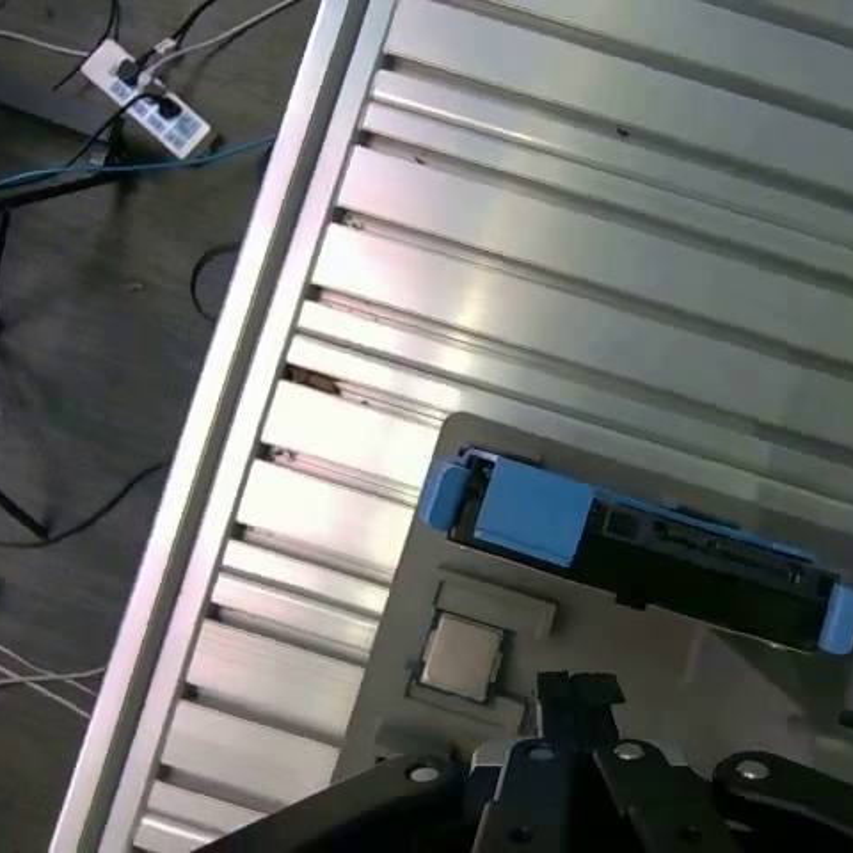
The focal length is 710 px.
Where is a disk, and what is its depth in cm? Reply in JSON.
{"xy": [638, 544], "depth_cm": 18.3}
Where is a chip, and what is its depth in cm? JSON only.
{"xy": [457, 656], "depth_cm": 31.8}
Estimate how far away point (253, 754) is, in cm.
33.4
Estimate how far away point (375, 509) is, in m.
0.34
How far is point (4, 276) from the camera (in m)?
1.18
